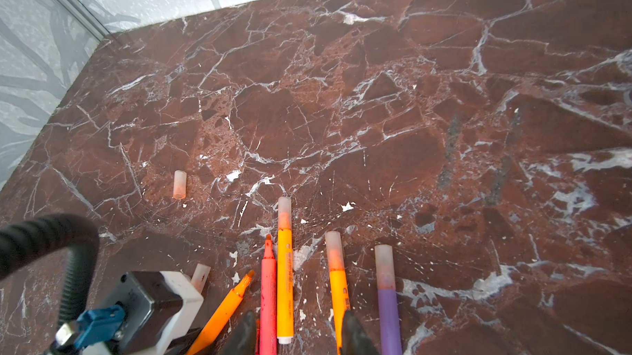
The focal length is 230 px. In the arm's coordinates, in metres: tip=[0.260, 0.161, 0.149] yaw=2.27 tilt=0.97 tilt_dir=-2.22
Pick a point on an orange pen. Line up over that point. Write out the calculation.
Orange pen: pixel (214, 326)
Where the gripper would land: (340, 316)
Error right in the image ≈ -0.122 m
Error up in the image ≈ -0.007 m
Image right, in the arm's axes = (cos(yaw), sin(yaw)) = (cos(2.27), sin(2.27)) = (-0.644, 0.765)
Image up, in the arm's axes = (-sin(yaw), cos(yaw)) = (-0.765, -0.644)
Move = error right · image right + error up · image up = -0.122 · (-0.644, 0.765) + (-0.007) · (-0.765, -0.644) = (0.084, -0.089) m
Target = tip + move = (0.260, 0.161) + (0.084, -0.089) = (0.344, 0.072) m
Length of the move = √(0.084² + (-0.089)²) = 0.122 m
Already lined up (within 0.02 m)? 0.122 ≥ 0.02, so no
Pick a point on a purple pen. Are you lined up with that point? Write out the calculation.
Purple pen: pixel (390, 331)
Where the gripper would land: (340, 316)
Error right in the image ≈ 0.041 m
Error up in the image ≈ -0.011 m
Image right, in the arm's axes = (cos(yaw), sin(yaw)) = (cos(2.27), sin(2.27)) = (-0.644, 0.765)
Image up, in the arm's axes = (-sin(yaw), cos(yaw)) = (-0.765, -0.644)
Move = error right · image right + error up · image up = 0.041 · (-0.644, 0.765) + (-0.011) · (-0.765, -0.644) = (-0.018, 0.038) m
Target = tip + move = (0.260, 0.161) + (-0.018, 0.038) = (0.242, 0.199) m
Length of the move = √((-0.018)² + 0.038²) = 0.042 m
Lined up (within 0.02 m)? 0.042 ≥ 0.02, so no
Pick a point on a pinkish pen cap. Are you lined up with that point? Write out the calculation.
Pinkish pen cap: pixel (383, 249)
Where the gripper would land: (340, 316)
Error right in the image ≈ 0.046 m
Error up in the image ≈ 0.052 m
Image right, in the arm's axes = (cos(yaw), sin(yaw)) = (cos(2.27), sin(2.27)) = (-0.644, 0.765)
Image up, in the arm's axes = (-sin(yaw), cos(yaw)) = (-0.765, -0.644)
Move = error right · image right + error up · image up = 0.046 · (-0.644, 0.765) + 0.052 · (-0.765, -0.644) = (-0.069, 0.002) m
Target = tip + move = (0.260, 0.161) + (-0.069, 0.002) = (0.191, 0.163) m
Length of the move = √((-0.069)² + 0.002²) = 0.069 m
Lined up (within 0.02 m)? 0.069 ≥ 0.02, so no
